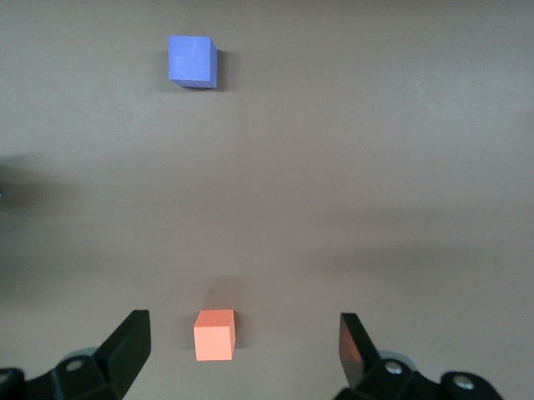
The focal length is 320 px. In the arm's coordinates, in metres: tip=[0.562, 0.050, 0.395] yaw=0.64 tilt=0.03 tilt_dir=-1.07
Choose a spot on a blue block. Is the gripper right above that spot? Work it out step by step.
Blue block: at (192, 53)
Spot straight below the gripper: (261, 201)
Gap right in the picture: about -0.093 m
Gap up in the picture: about 0.225 m
Picture right, in the arm's axes = (cos(yaw), sin(yaw)) = (cos(0.64), sin(0.64)) = (0.802, 0.597)
Picture up, in the arm's axes = (-sin(yaw), cos(yaw)) = (-0.597, 0.802)
Move = gap right * picture right + gap up * picture up = -0.093 * (0.802, 0.597) + 0.225 * (-0.597, 0.802) = (-0.209, 0.125) m
New position = tip + move = (0.562, 0.050) + (-0.209, 0.125) = (0.353, 0.175) m
Distance to move = sqrt((-0.209)^2 + 0.125^2) = 0.244 m
Lined up (within 0.02 m)? 0.244 >= 0.02, so no
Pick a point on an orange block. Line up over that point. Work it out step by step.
Orange block: at (214, 328)
Spot straight below the gripper: (261, 201)
Gap right in the picture: about -0.082 m
Gap up in the picture: about -0.206 m
Picture right, in the arm's axes = (cos(yaw), sin(yaw)) = (cos(0.64), sin(0.64)) = (0.802, 0.597)
Picture up, in the arm's axes = (-sin(yaw), cos(yaw)) = (-0.597, 0.802)
Move = gap right * picture right + gap up * picture up = -0.082 * (0.802, 0.597) + (-0.206) * (-0.597, 0.802) = (0.057, -0.214) m
New position = tip + move = (0.562, 0.050) + (0.057, -0.214) = (0.619, -0.164) m
Distance to move = sqrt(0.057^2 + (-0.214)^2) = 0.221 m
Already lined up (within 0.02 m)? 0.221 >= 0.02, so no
